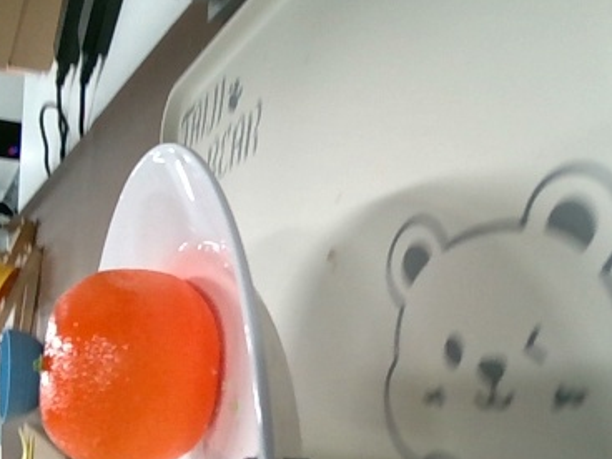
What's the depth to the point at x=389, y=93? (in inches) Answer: About 10.3 in.
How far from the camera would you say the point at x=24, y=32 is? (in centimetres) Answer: About 102.9 cm.
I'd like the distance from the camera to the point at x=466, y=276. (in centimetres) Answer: About 20.8 cm.
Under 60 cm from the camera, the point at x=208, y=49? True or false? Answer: True.
